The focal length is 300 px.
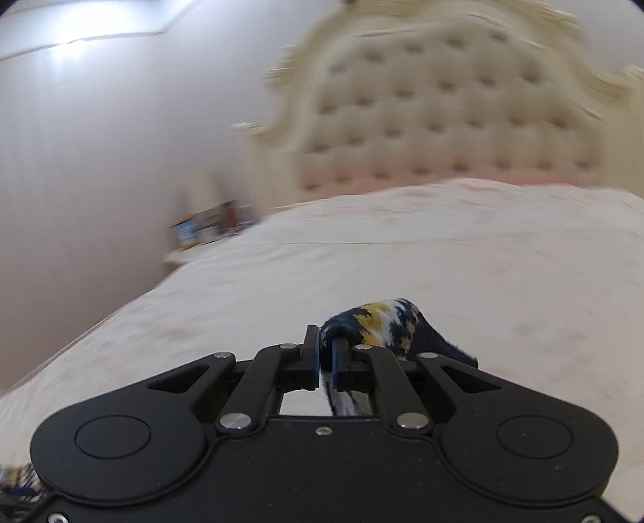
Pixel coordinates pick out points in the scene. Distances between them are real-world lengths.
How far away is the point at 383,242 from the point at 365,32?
0.709m

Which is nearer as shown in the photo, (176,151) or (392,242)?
(392,242)

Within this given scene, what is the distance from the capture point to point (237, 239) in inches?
41.19

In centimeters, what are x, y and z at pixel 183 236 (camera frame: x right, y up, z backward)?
(-75.0, 15.3, -142.4)

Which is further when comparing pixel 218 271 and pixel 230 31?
pixel 230 31

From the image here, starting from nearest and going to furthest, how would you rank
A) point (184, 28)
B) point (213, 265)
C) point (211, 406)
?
1. point (211, 406)
2. point (213, 265)
3. point (184, 28)

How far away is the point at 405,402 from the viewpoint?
6.4 cm

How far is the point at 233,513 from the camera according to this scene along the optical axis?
33mm

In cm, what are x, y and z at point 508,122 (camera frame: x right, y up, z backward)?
(53.6, 42.5, -70.1)

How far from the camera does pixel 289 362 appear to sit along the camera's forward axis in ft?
0.316

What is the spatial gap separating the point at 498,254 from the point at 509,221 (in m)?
0.133

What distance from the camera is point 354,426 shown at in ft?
0.183

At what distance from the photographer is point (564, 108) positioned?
0.585m

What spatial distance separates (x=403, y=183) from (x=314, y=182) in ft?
1.186

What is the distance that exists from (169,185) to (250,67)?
734mm

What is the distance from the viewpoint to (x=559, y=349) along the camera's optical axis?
32.5cm

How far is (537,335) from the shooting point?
0.364 meters

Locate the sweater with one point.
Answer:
(387, 322)
